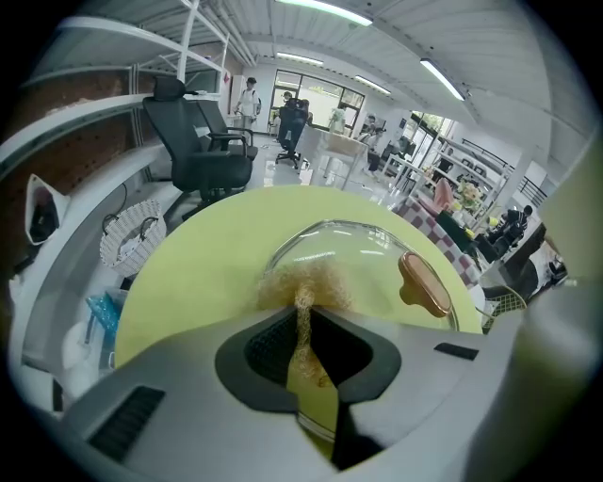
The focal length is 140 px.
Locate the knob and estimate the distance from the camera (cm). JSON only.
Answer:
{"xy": [424, 284], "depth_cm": 10.2}

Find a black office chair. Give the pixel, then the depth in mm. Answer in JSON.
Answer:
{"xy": [200, 145], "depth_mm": 933}

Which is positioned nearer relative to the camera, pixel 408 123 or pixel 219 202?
pixel 219 202

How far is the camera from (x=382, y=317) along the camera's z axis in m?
0.145

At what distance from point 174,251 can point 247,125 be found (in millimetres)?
4143

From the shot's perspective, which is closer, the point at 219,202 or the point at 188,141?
the point at 219,202

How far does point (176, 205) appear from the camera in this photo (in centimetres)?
115.9

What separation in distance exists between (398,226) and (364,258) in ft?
0.586

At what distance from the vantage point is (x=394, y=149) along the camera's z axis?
13.512 feet

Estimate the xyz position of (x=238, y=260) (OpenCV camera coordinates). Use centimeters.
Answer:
(-7.3, 2.7, 15.6)

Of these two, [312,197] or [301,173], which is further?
[301,173]

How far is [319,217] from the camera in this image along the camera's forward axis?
9.78 inches

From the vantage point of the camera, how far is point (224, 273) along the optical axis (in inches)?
5.56

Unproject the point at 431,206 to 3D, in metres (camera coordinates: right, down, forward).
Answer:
(0.827, -0.195, 0.709)

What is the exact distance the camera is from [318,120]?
13.147 feet

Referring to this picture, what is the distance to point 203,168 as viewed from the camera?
699 millimetres

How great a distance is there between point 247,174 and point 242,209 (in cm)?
93.5

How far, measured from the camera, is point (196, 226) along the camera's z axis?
0.173 meters

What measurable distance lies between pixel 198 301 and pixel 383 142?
6.394 meters
